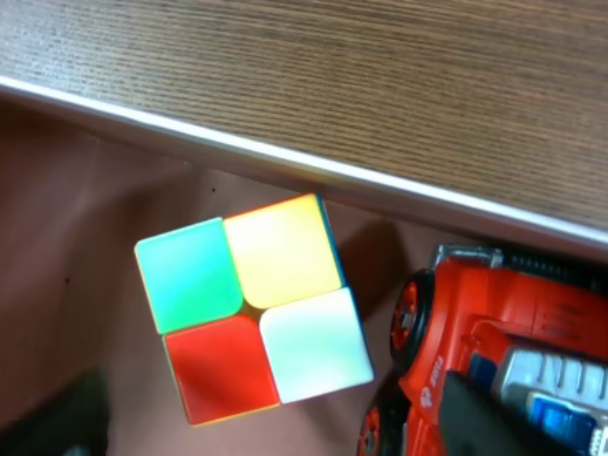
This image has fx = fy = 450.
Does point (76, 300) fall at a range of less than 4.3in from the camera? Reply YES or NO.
NO.
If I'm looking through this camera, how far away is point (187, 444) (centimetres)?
The camera is 16.6cm from point (187, 444).
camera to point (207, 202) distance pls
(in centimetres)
I'd say 16.2cm.
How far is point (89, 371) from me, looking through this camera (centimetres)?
Roughly 16.6cm.
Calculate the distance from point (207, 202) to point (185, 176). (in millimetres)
My estimate is 13mm.
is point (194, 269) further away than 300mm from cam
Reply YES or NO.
NO.
